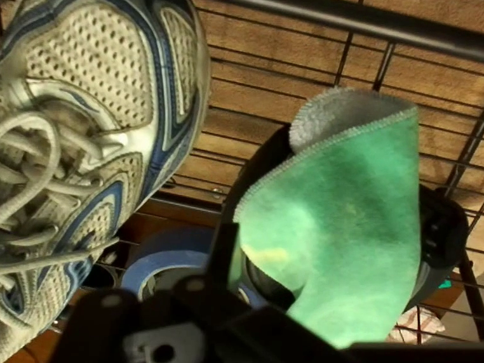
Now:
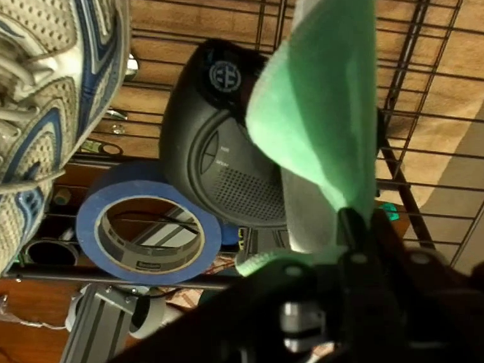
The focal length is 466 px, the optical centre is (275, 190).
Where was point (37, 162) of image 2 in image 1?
[92, 231]
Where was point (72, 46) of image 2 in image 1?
[146, 124]
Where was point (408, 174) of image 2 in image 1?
[470, 242]
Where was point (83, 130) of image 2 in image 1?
[142, 200]
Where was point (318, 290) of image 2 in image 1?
on the gripper
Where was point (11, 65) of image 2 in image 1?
[80, 140]
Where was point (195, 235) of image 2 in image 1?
hidden
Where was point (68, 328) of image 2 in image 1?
hidden
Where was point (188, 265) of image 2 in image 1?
hidden
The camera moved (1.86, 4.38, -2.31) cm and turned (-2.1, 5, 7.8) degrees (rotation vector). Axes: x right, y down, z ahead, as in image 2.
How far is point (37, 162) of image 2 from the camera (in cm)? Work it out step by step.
Match in image 1: (92, 231)
Lens distortion: small
Corrected for the turn = (92, 231) rotated by (2.1, -5, -7.8) degrees = (51, 243)
Shift in y = 243 - 162 = 81 px
Pixels from centre = 243 - 190 = 53 px
Depth = (focal length * move down - pixels from centre * move ahead) / shift = (466 * 4.38 - 53 * (-2.31)) / 81 = (2041.08 - (-122.43)) / 81 = 2163.51 / 81 = 26.7 cm
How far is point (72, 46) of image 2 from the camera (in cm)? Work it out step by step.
Match in image 1: (146, 124)
Lens distortion: small
Corrected for the turn = (146, 124) rotated by (2.1, -5, -7.8) degrees = (91, 126)
Shift in y = 126 - 46 = 80 px
Pixels from centre = 126 - 190 = -64 px
Depth = (focal length * move down - pixels from centre * move ahead) / shift = (466 * 4.38 - (-64) * (-2.31)) / 80 = (2041.08 - 147.84) / 80 = 1893.24 / 80 = 23.7 cm
